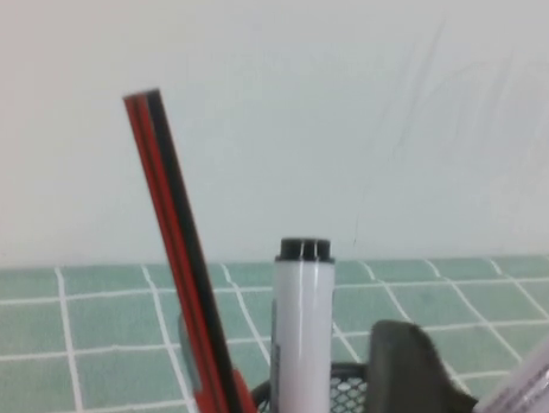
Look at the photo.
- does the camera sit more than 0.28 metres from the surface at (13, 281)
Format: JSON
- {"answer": true}
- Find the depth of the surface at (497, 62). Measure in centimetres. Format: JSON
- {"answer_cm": 45.7}
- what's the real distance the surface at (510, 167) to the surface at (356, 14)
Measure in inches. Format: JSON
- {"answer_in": 6.6}
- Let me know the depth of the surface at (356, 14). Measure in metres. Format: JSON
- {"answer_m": 0.413}
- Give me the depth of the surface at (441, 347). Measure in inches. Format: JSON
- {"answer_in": 17.0}
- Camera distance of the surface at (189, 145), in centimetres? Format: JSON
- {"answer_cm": 42.1}
